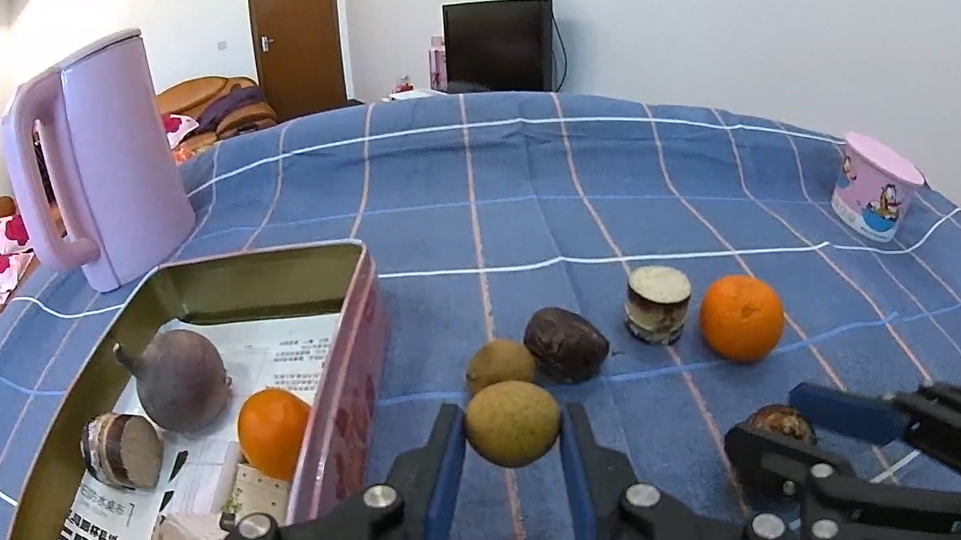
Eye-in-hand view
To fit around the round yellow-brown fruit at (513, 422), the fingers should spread 1.0 inches.
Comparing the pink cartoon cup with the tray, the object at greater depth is the pink cartoon cup.
